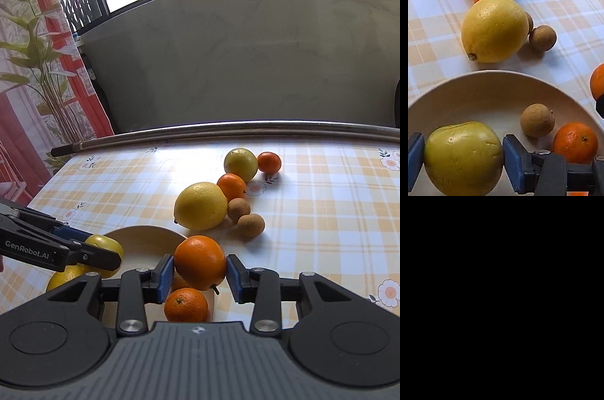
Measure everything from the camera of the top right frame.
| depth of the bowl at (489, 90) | 8.7 inches |
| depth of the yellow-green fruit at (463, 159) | 5.2 inches |
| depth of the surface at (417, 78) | 8.7 inches |
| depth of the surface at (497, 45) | 8.7 inches |
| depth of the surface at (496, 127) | 8.8 inches |
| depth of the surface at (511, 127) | 9.0 inches |
